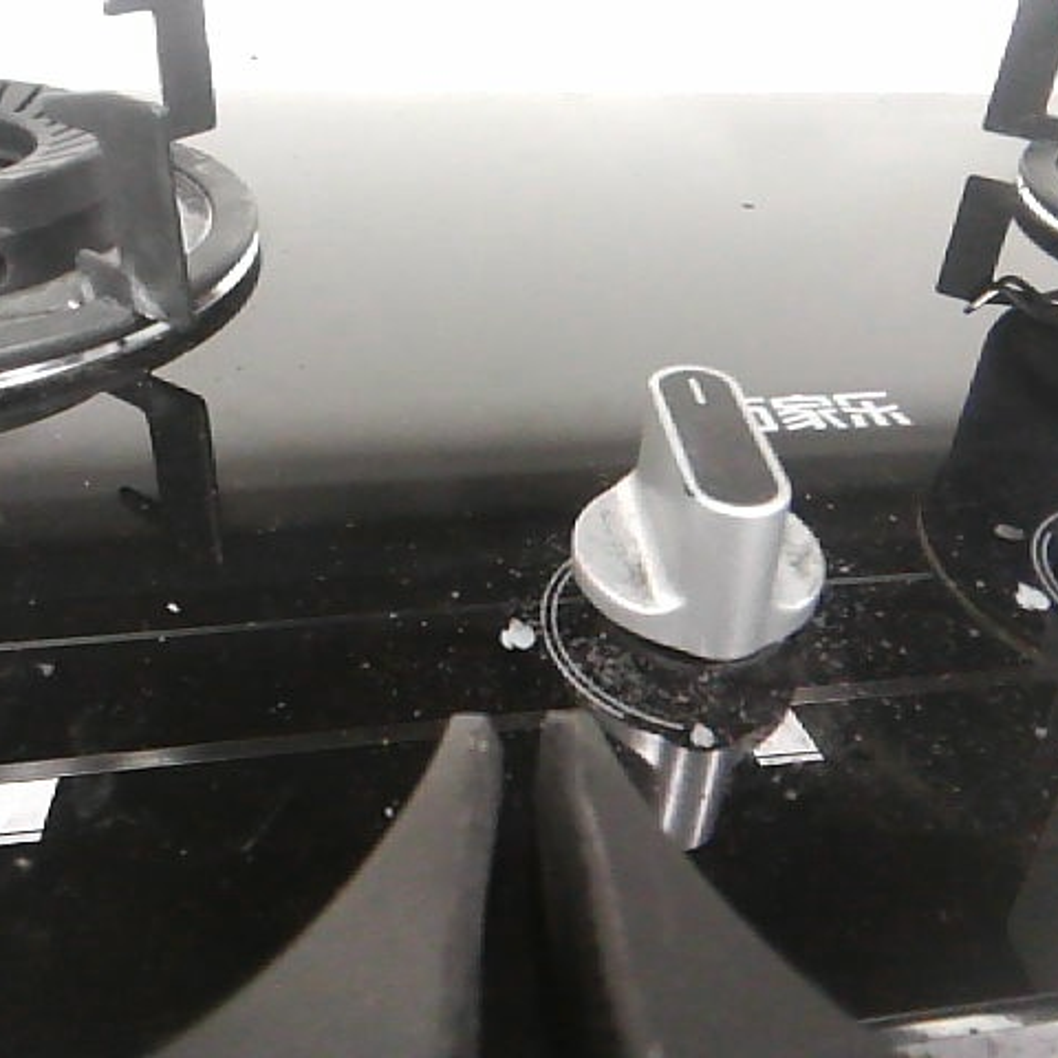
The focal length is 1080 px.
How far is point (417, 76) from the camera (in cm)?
56.9
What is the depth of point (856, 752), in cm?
18.2
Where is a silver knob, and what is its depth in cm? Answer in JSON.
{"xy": [691, 552], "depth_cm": 17.1}
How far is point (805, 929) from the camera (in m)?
0.154
